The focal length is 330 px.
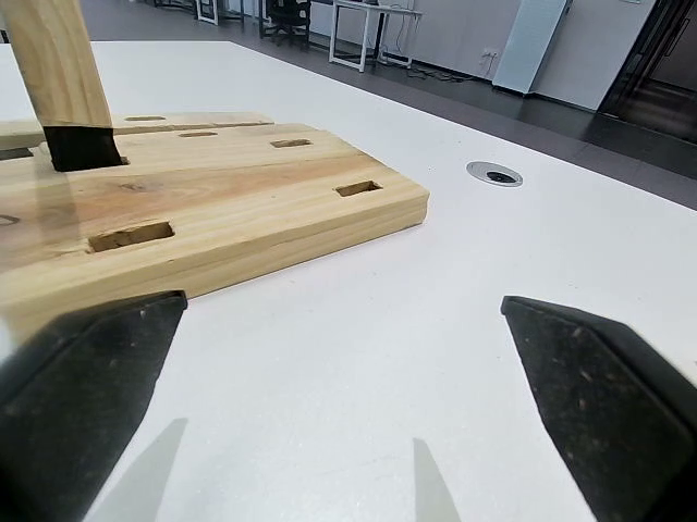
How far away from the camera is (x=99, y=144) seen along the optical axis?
0.582ft

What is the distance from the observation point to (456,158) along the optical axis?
13.06 inches

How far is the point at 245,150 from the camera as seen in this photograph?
22.6 cm

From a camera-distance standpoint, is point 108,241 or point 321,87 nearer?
point 108,241

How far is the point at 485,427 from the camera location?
127mm

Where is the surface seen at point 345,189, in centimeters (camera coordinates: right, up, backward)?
(-0.1, 5.7, -20.8)

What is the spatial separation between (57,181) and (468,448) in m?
0.23

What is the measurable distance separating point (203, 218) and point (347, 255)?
0.255ft

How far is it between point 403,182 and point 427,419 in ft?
0.50

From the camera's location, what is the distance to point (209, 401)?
12.0 cm

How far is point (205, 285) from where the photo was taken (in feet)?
0.50

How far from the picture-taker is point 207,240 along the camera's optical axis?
149 millimetres

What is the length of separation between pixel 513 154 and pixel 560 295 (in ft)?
0.74

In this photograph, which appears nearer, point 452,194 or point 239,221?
point 239,221

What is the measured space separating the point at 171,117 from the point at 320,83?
0.29 m

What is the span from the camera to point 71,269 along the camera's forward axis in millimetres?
124

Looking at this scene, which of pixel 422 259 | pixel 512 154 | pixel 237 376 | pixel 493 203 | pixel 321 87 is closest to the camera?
pixel 237 376

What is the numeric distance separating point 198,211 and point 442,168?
229 mm

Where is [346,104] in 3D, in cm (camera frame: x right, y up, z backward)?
(0.0, 22.1, -41.7)

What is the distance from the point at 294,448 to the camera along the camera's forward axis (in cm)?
11.5

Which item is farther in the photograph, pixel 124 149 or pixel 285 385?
pixel 124 149

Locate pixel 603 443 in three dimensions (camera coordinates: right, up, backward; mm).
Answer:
(49, -31, -63)

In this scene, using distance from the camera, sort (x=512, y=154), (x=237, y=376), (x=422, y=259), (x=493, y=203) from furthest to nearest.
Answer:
(x=512, y=154) > (x=493, y=203) > (x=422, y=259) > (x=237, y=376)
